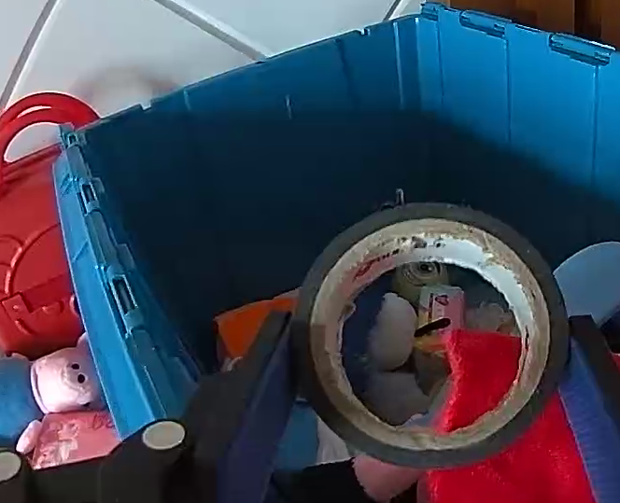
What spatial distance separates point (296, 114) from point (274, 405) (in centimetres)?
48.8

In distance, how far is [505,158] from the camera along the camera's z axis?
53.6cm

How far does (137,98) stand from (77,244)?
0.432 metres

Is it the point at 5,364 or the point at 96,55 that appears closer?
the point at 5,364

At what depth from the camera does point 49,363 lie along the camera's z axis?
551mm

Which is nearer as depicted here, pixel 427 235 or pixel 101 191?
pixel 427 235

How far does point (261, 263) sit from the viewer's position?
60.9 cm

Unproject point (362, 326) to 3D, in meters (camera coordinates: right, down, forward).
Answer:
(0.044, 0.064, 0.487)

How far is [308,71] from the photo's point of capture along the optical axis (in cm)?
54.7

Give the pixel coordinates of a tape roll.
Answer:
[433,333]

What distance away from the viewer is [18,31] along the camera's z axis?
594 millimetres

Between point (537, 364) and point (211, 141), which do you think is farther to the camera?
point (211, 141)

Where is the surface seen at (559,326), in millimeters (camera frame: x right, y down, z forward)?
(46, 15, 100)

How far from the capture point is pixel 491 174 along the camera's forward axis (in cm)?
56.4

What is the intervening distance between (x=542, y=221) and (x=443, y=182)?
0.497ft

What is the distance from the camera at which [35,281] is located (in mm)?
573

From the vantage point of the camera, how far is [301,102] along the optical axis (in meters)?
0.556

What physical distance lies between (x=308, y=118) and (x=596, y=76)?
28.3 centimetres
